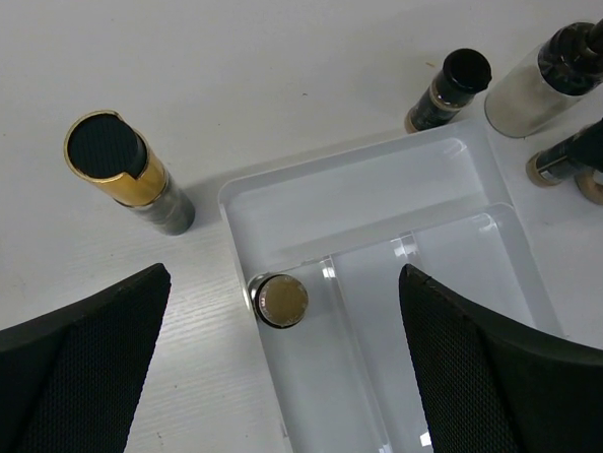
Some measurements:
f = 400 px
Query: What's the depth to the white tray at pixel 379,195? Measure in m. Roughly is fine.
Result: ~0.41m.
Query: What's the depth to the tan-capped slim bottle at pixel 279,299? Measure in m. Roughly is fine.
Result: ~0.22m.
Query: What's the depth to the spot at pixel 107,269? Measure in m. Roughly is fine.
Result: ~0.37m.
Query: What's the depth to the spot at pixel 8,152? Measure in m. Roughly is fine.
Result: ~0.38m.
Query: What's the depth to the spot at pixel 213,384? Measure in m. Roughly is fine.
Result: ~0.36m.
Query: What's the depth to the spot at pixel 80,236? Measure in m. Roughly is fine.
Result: ~0.37m.
